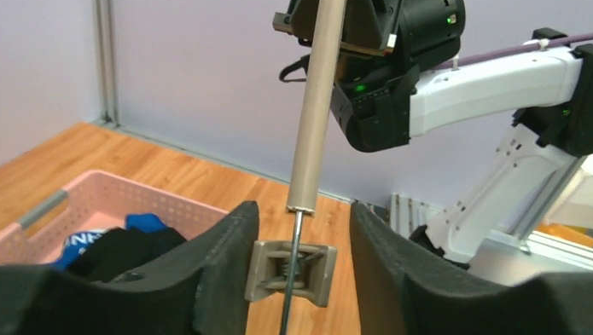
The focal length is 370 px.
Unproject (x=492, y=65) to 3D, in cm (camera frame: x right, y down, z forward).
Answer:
(19.3, -10.1, 35.5)

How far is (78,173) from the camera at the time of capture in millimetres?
711

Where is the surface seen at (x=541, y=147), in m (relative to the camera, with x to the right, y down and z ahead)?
(0.276, -0.022, 0.407)

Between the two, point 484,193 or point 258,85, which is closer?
point 484,193

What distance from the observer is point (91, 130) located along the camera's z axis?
0.839m

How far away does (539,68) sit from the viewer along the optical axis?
1.144 ft

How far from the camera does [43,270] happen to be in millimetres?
37

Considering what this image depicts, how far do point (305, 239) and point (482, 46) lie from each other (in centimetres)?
48.2

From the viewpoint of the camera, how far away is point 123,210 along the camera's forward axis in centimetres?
62.6

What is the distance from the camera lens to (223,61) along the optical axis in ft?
2.644

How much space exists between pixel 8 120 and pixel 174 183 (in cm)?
31.4

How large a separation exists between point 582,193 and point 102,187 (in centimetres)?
194.8

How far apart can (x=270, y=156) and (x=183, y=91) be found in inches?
10.14

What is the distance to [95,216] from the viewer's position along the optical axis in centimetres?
62.7

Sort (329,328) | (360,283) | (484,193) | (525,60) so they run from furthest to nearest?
(329,328) → (484,193) → (525,60) → (360,283)

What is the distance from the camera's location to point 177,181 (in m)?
0.752

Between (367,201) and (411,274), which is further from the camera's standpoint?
(367,201)

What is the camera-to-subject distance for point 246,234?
0.420 feet

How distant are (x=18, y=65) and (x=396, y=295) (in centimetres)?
81.2

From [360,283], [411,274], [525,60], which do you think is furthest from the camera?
[525,60]

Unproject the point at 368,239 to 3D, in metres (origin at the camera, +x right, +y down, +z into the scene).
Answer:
(0.020, 0.021, 0.105)
